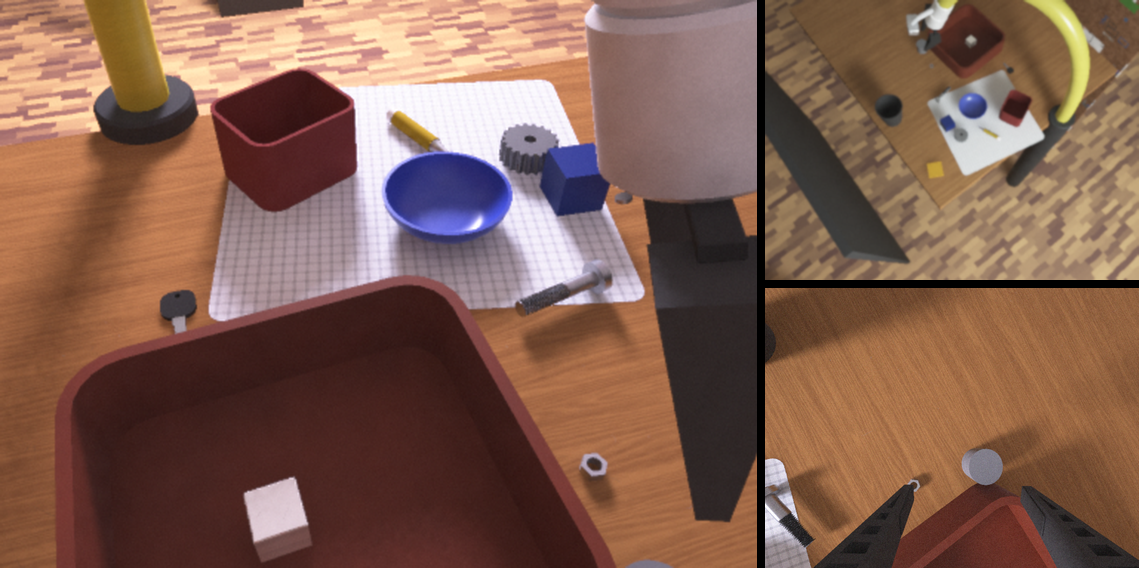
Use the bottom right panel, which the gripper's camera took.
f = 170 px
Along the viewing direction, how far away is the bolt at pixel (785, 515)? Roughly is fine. I'd estimate 17 cm.
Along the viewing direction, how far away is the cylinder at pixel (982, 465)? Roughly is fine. I'd estimate 19 cm.
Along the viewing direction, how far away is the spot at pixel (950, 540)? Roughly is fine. I'd estimate 15 cm.
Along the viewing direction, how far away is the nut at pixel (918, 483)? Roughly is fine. I'd estimate 20 cm.
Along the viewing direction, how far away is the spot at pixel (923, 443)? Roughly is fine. I'd estimate 21 cm.
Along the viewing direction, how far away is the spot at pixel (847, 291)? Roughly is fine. I'd estimate 21 cm.
